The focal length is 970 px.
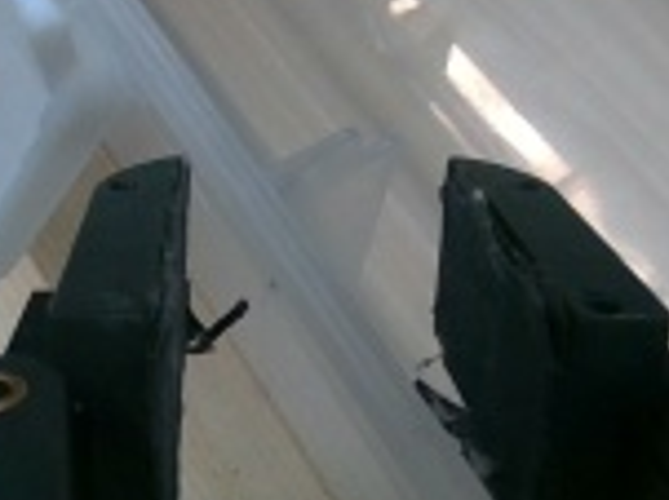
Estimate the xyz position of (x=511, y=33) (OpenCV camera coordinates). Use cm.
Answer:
(4.1, -5.1, 22.6)

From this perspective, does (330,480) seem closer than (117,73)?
No

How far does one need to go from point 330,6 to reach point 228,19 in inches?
0.95

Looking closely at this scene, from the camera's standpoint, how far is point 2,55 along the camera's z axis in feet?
0.392

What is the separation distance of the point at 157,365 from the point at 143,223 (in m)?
0.018

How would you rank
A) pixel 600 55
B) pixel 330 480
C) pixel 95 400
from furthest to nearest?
pixel 600 55
pixel 330 480
pixel 95 400

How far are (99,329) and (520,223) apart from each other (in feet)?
0.134

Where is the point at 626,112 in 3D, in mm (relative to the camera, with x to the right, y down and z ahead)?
(65, -31, 221)

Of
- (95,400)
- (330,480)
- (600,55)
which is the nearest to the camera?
(95,400)

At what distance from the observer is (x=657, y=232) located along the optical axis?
21.1 cm

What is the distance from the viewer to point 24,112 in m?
0.111

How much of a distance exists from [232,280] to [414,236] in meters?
0.039

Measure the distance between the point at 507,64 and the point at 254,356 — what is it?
8.9 cm

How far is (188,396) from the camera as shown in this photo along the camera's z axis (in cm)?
19.2

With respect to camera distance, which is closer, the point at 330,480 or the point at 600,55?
the point at 330,480

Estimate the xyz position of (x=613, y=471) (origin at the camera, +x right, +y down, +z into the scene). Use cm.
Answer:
(2.2, 1.8, 8.2)

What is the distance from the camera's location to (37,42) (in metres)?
0.087

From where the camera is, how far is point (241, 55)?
218 mm

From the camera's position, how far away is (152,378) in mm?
76

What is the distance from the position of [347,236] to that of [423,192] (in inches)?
0.77

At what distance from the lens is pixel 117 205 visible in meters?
0.097

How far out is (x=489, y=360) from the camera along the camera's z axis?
9.3 centimetres

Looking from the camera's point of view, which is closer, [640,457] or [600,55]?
[640,457]
